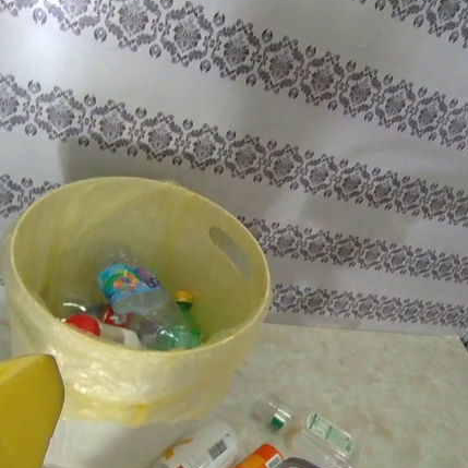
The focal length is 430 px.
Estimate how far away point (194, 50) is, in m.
0.501
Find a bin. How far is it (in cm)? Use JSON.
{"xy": [132, 399], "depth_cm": 37.0}
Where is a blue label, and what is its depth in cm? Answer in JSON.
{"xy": [120, 282], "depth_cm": 51.9}
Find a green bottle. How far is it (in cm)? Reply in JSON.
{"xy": [183, 298], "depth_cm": 60.5}
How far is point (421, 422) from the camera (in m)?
0.788
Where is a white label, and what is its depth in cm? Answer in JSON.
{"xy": [319, 426], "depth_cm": 63.6}
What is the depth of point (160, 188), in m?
0.550
